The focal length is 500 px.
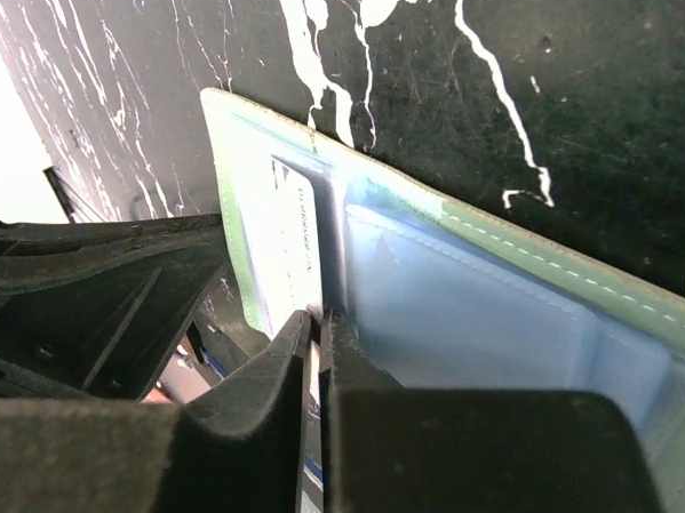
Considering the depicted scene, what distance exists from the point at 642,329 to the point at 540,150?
0.032 meters

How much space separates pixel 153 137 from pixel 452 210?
18.5 cm

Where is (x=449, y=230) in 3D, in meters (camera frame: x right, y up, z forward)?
(0.022, 0.005, 0.101)

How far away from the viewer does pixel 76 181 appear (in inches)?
20.32

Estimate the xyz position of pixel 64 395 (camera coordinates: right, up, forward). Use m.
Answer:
(-0.090, -0.045, 0.159)

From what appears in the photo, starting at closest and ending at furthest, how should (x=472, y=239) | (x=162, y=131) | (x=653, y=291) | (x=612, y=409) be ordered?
(x=612, y=409)
(x=653, y=291)
(x=472, y=239)
(x=162, y=131)

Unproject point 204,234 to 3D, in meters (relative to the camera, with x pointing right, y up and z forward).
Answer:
(-0.052, 0.008, 0.188)

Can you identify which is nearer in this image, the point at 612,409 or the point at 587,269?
the point at 612,409

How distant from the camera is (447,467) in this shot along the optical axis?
0.030 meters

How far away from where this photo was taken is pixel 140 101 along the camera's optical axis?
228 mm

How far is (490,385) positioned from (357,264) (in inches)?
1.73

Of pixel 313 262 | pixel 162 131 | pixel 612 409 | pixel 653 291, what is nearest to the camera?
pixel 612 409

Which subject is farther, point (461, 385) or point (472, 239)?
point (461, 385)

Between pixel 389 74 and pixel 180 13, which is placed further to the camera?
pixel 180 13

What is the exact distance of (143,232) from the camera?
18.2 cm

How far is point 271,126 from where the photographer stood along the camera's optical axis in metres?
0.139

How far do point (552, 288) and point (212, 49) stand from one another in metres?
0.121

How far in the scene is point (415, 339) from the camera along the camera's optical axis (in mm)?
124

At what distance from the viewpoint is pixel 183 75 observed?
17.7 cm

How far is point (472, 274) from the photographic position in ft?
0.326

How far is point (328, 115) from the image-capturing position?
0.121 metres

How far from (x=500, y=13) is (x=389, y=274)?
63 mm

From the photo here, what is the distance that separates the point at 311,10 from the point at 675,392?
0.329ft
